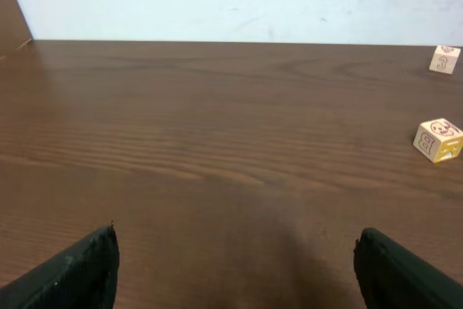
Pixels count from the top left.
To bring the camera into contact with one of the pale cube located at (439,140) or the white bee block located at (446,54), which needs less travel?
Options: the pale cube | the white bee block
the pale cube
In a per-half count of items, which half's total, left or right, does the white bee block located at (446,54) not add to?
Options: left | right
left
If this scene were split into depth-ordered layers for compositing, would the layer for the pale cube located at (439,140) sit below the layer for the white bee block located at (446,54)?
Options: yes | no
no
